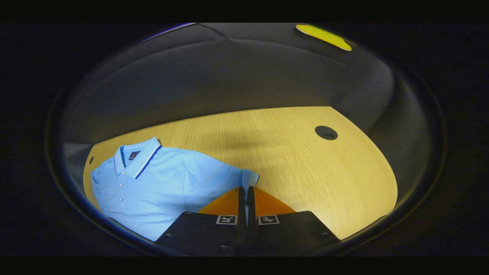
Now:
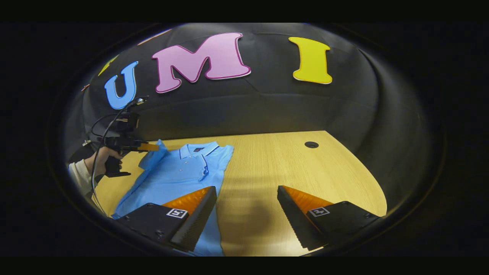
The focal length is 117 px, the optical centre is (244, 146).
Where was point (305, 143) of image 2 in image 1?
[316, 130]
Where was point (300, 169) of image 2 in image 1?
[326, 190]
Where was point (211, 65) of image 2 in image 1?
out of view
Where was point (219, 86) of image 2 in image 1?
out of view
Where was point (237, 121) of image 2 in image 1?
[197, 93]
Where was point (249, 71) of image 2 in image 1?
out of view
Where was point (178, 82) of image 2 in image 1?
out of view
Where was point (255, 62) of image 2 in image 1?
out of view
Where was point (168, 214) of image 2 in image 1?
on the gripper
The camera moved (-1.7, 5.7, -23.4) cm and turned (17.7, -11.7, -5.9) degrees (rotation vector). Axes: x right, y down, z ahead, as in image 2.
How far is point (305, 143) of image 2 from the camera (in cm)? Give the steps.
Same point in image 1: (316, 130)
Lens distortion: too large to triangulate
Depth ≈ 43.4 cm
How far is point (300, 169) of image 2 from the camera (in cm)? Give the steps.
Same point in image 1: (326, 190)
Lens distortion: too large to triangulate
Depth ≈ 31.1 cm
